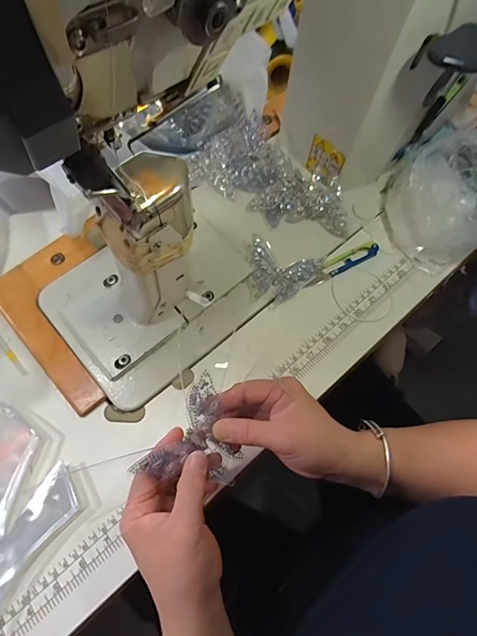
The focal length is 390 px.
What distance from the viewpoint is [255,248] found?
467 millimetres

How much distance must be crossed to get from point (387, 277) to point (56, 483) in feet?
1.35

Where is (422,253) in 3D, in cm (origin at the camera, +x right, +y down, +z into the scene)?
(21.7, -7.5, 46.4)

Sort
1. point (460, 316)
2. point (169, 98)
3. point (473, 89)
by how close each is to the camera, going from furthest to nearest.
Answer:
point (460, 316), point (473, 89), point (169, 98)

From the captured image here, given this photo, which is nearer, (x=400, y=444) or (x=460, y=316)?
(x=400, y=444)

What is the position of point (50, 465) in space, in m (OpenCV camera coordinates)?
(-0.181, 0.142, 0.380)

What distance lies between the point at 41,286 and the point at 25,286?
0.02 m

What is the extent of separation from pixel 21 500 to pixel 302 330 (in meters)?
0.37

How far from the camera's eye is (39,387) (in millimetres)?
416

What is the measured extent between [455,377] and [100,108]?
128.8cm

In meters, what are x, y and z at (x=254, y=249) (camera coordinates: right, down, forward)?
(0.019, -0.081, 0.468)

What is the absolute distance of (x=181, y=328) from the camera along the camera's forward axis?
43.0 centimetres

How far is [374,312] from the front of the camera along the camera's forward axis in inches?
17.27

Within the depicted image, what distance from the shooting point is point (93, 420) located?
399mm

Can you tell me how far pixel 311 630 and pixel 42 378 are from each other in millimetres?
336

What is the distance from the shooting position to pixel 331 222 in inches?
19.06

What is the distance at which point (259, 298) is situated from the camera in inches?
17.75

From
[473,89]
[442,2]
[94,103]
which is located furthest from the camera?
[473,89]

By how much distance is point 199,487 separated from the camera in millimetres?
296

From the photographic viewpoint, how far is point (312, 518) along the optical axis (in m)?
0.58

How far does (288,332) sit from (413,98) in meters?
0.30

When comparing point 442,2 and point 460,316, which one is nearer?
point 442,2
